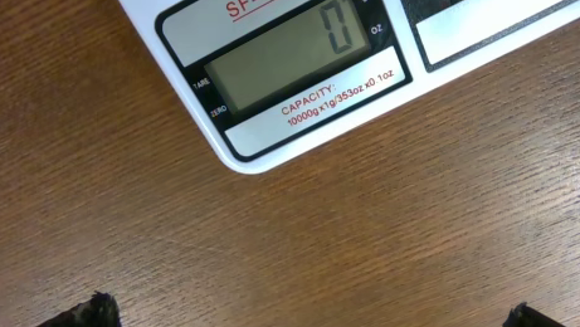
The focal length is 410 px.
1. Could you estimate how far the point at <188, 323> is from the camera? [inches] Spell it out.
Seven inches.
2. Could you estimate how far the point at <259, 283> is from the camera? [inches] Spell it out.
Seven inches.
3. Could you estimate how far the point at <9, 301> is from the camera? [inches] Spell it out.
Seven inches.
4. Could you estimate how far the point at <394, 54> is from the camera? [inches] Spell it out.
Five inches.
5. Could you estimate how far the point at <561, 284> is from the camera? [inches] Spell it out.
Seven inches.
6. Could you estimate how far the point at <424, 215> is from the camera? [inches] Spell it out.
Seven inches.
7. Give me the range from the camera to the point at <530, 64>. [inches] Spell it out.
Six inches.
